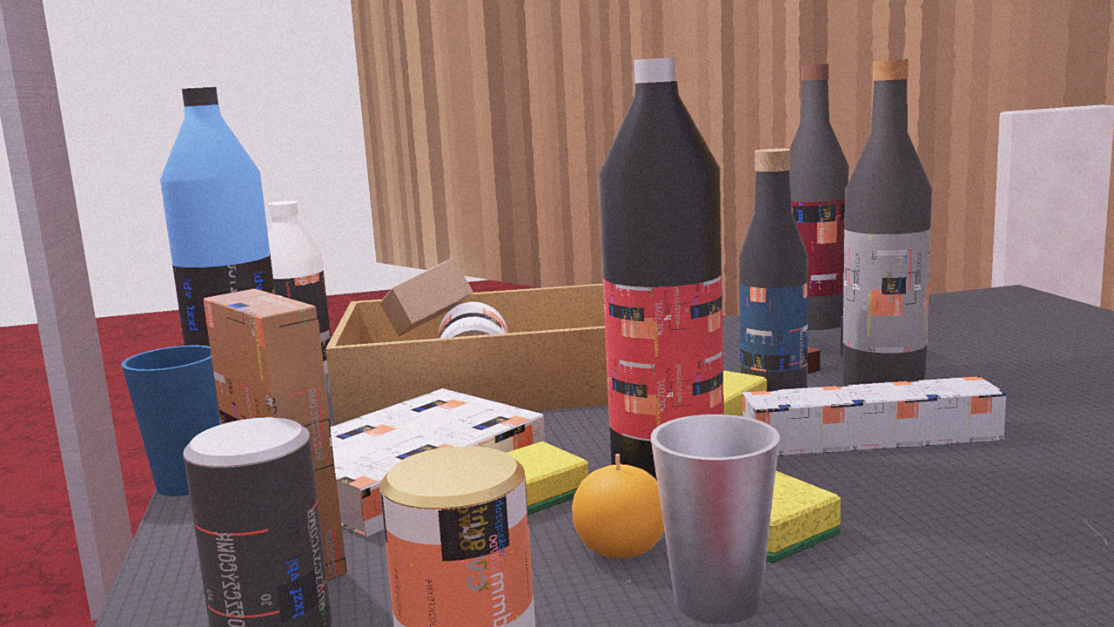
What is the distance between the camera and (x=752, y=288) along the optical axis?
86.3 centimetres

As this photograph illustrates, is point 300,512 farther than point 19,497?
No

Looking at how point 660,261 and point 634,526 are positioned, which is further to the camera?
point 660,261

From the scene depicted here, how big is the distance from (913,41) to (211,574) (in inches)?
142.72

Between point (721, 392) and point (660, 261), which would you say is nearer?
point (660, 261)

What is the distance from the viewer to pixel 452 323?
38.35 inches

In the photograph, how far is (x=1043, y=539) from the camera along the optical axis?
62.8cm

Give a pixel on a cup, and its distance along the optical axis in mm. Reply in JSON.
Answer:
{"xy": [171, 407], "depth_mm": 750}

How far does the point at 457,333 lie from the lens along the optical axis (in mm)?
941

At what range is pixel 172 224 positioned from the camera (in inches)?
34.76

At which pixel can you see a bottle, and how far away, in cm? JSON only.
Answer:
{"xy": [887, 245], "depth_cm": 88.4}

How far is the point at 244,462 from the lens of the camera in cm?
50.7

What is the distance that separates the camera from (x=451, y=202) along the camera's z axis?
571.0 centimetres

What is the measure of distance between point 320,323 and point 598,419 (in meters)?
0.354

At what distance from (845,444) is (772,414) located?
6.6 centimetres

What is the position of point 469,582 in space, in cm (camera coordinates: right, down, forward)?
(-4.2, 13.0, 48.0)

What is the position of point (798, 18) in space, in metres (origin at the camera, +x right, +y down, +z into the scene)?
(0.962, -1.173, 3.933)

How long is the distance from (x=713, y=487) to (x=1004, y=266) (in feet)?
6.259

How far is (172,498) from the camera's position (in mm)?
769
